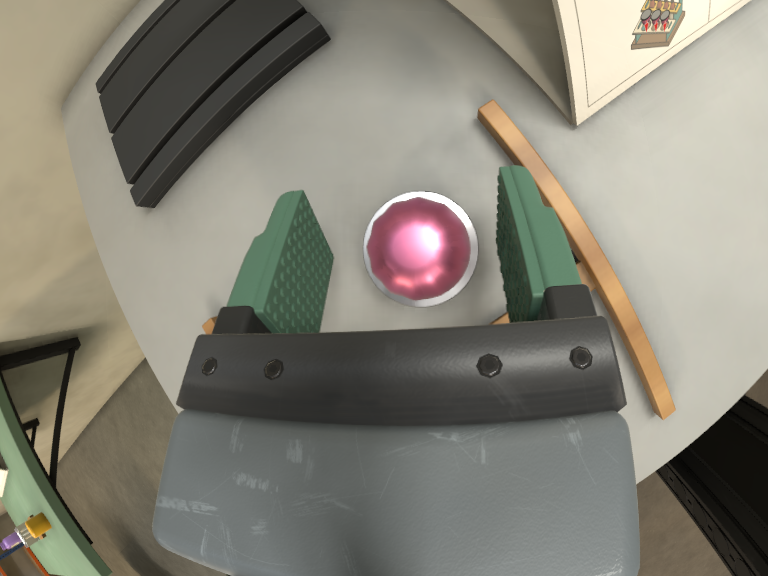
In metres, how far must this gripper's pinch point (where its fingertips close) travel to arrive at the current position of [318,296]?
0.044

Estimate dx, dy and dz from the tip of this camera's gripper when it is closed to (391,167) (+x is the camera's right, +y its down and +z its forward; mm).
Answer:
(-4, -34, 42)

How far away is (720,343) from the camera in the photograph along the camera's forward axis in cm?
13.9

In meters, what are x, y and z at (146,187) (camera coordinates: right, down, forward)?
(-0.151, -0.064, 0.183)

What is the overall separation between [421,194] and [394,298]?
0.053m

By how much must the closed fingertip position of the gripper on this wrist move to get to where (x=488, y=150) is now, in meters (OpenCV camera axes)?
(0.043, -0.041, 0.031)

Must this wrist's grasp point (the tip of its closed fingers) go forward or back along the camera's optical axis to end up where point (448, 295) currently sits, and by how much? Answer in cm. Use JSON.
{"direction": "forward", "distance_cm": 4.0}

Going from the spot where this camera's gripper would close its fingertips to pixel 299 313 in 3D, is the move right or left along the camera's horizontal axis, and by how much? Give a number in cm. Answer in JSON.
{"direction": "left", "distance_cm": 3.5}

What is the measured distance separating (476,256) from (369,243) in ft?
0.170

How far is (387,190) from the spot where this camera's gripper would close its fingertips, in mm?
49

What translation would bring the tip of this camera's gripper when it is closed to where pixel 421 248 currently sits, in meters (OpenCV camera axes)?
(0.007, 0.011, 0.013)

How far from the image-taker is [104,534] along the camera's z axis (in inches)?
62.50

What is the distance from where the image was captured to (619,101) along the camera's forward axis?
0.463 feet

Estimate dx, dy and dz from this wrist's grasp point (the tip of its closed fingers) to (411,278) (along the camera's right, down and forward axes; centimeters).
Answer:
(0.3, 2.3, 1.6)

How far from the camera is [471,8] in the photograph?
0.149 meters

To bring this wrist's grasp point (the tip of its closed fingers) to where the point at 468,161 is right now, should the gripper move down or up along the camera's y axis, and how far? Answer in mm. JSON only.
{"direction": "up", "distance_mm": 35}

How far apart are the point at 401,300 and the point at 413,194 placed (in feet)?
0.171

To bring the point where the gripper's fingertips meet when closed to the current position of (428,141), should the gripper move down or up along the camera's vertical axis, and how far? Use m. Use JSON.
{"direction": "up", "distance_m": 0.046}

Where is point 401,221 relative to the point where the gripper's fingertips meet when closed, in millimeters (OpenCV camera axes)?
(-1, -1, 14)

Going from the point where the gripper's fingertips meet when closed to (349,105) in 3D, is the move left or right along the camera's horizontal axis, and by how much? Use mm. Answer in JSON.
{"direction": "left", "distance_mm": 27}
